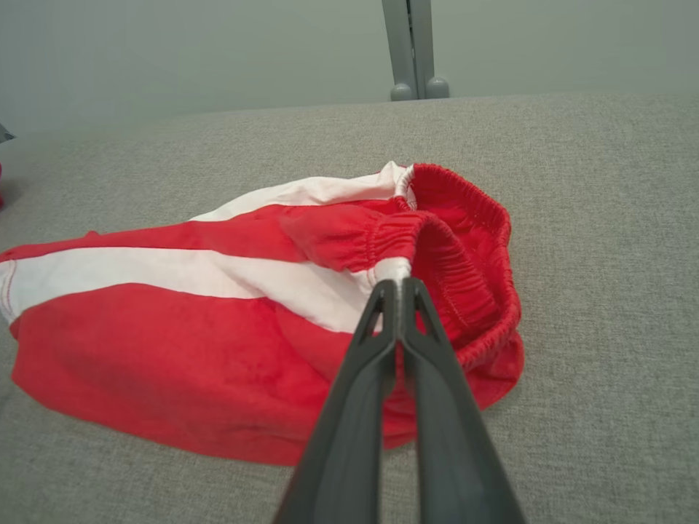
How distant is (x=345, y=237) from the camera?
135 mm

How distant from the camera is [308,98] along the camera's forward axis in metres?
0.631

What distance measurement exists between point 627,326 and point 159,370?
21.2cm

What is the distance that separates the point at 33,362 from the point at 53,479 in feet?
0.190

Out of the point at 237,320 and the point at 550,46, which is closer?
the point at 237,320

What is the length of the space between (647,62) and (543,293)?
1.753 feet

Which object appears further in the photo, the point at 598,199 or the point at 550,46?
the point at 550,46

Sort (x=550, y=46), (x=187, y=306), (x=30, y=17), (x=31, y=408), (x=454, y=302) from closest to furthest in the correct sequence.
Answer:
(x=454, y=302) < (x=187, y=306) < (x=31, y=408) < (x=550, y=46) < (x=30, y=17)

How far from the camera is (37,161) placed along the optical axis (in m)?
0.392

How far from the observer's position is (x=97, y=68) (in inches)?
25.73

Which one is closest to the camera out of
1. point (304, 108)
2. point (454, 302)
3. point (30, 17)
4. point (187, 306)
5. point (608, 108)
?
point (454, 302)

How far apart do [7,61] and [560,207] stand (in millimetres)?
935

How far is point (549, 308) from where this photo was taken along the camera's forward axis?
17.1 cm

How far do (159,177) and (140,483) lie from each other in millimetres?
233

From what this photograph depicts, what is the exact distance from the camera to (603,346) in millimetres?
155

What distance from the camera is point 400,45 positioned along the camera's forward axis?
0.535 m

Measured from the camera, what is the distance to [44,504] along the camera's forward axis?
175mm

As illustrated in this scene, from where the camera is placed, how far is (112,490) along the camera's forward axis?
0.173 meters

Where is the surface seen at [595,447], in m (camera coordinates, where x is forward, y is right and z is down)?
(0.135, 0.100, 0.076)

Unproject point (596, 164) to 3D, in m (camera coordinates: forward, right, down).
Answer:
(0.225, 0.167, -0.067)

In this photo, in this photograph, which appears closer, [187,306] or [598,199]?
[187,306]

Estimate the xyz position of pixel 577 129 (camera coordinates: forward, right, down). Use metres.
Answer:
(0.252, 0.172, -0.101)

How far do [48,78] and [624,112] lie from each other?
90.5 centimetres
